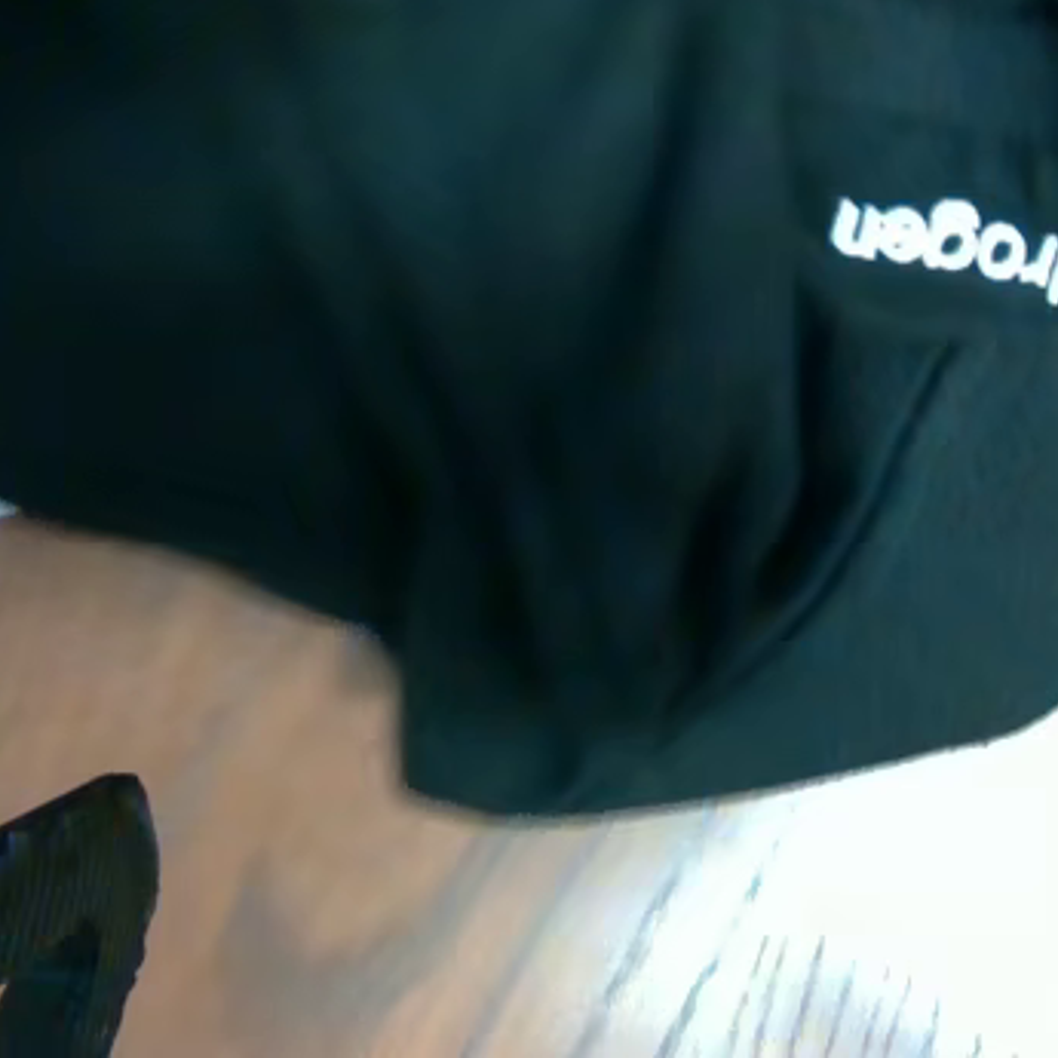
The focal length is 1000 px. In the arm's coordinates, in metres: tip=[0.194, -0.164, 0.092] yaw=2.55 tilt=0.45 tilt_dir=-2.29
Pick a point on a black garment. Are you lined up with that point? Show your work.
Black garment: at (391, 274)
Spot straight below the gripper: (618, 697)
Offset right in the image ~ -0.040 m
Offset up in the image ~ 0.076 m
Image right, in the arm's axes = (cos(yaw), sin(yaw)) = (cos(2.55), sin(2.55)) = (-0.830, 0.558)
Image up, in the arm's axes = (-sin(yaw), cos(yaw)) = (-0.558, -0.830)
Move = offset right * image right + offset up * image up = -0.040 * (-0.830, 0.558) + 0.076 * (-0.558, -0.830) = (-0.009, -0.085) m
Target = tip + move = (0.194, -0.164) + (-0.009, -0.085) = (0.185, -0.249) m
Distance to move = sqrt((-0.009)**2 + (-0.085)**2) = 0.085 m
Lined up (within 0.02 m)? 0.085 >= 0.02, so no
